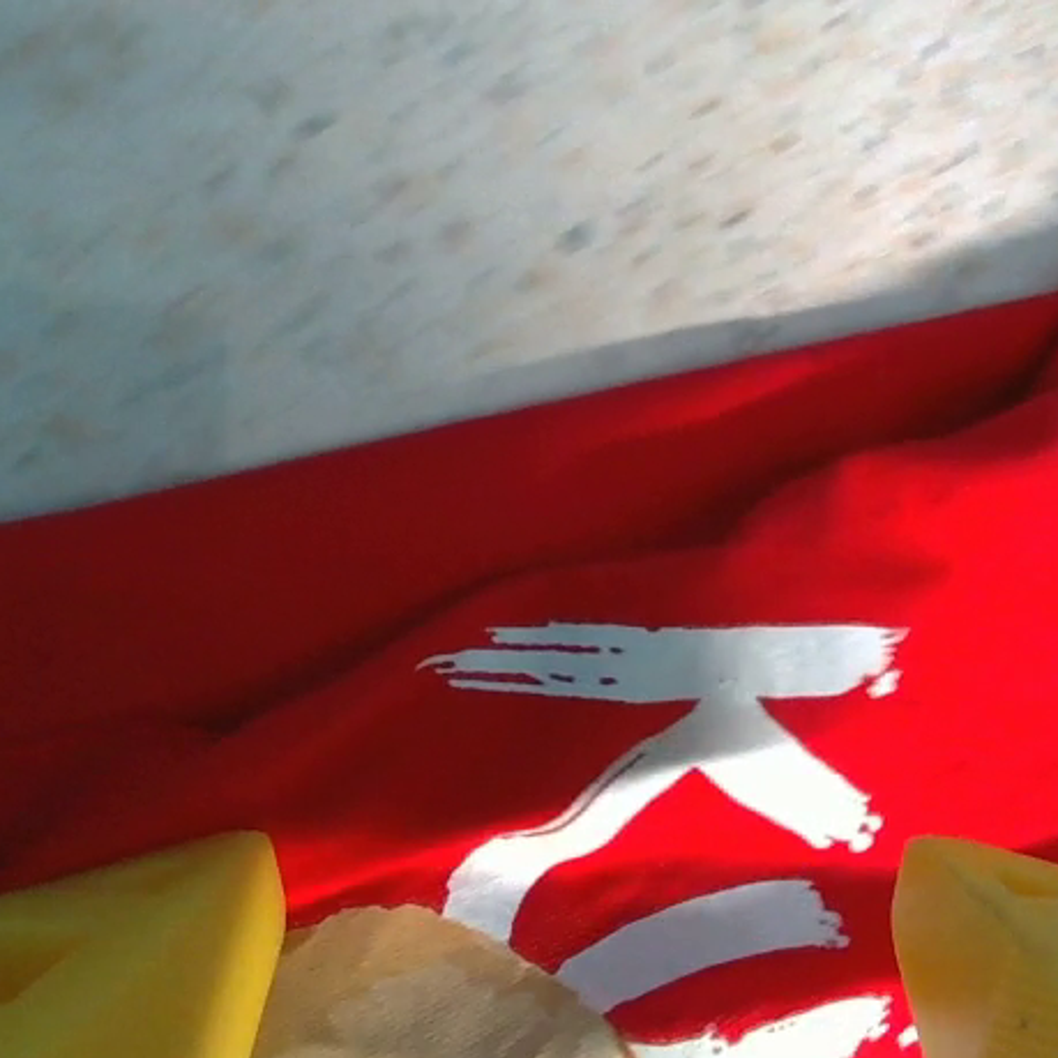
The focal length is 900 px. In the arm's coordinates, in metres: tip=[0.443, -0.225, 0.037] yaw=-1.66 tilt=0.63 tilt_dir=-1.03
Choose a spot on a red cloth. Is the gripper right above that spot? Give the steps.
Red cloth: at (1040, 501)
Where the gripper would land: (541, 846)
Offset right in the picture ≈ 0.079 m
Offset up in the picture ≈ 0.037 m
Picture right, in the arm's axes = (cos(yaw), sin(yaw)) = (cos(-1.66), sin(-1.66)) = (-0.089, -0.996)
Picture up, in the arm's axes = (-sin(yaw), cos(yaw)) = (0.996, -0.089)
Move = offset right × picture right + offset up × picture up = 0.079 × (-0.089, -0.996) + 0.037 × (0.996, -0.089) = (0.030, -0.082) m
Target = tip + move = (0.443, -0.225) + (0.030, -0.082) = (0.473, -0.307) m
Length of the move = √(0.030² + (-0.082)²) = 0.087 m
Lined up (within 0.02 m)? 0.087 ≥ 0.02, so no
